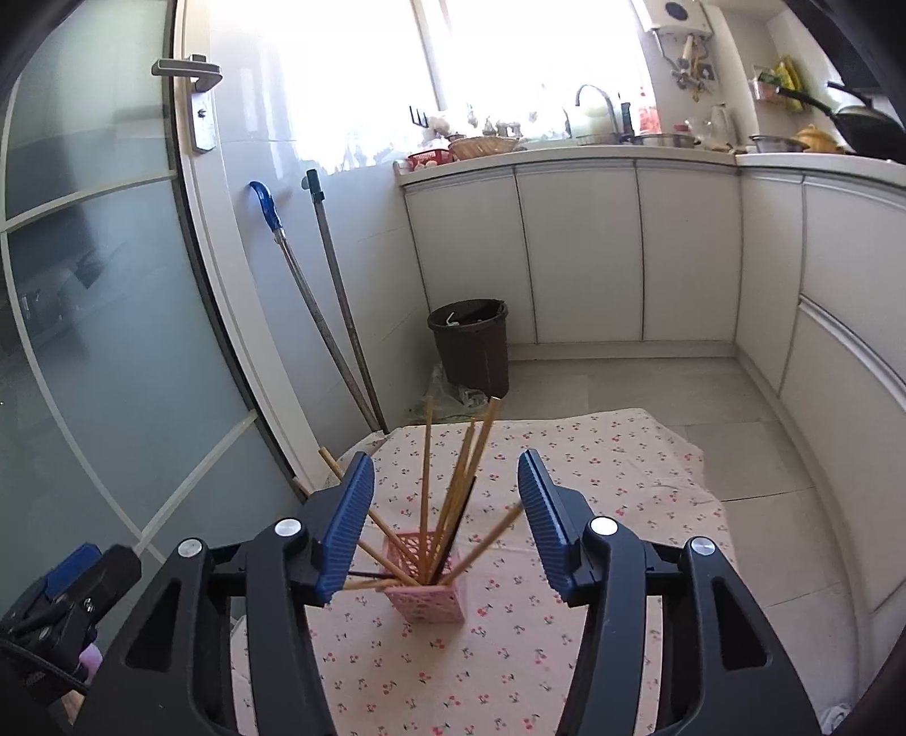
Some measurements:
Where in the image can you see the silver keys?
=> silver keys not visible
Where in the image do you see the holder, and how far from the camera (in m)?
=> (426, 592), 0.275 metres
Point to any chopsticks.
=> (462, 470)
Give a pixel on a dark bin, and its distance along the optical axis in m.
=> (473, 346), 1.047 metres
